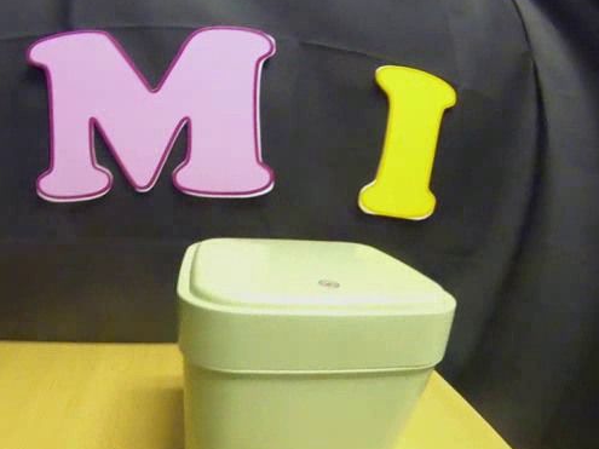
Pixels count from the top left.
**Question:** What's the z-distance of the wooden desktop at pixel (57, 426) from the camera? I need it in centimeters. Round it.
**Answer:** It's about 39 cm away.

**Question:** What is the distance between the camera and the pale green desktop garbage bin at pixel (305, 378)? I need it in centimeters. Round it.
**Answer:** Depth: 24 cm.

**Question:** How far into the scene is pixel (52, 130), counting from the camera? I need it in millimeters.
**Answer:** Pixel (52, 130) sits about 468 mm away.

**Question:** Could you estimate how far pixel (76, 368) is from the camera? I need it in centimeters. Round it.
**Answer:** Maybe 55 cm.

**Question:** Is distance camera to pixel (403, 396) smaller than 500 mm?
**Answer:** Yes

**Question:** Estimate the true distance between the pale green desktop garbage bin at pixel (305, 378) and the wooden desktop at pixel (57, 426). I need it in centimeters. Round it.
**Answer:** I'd say 41 cm.

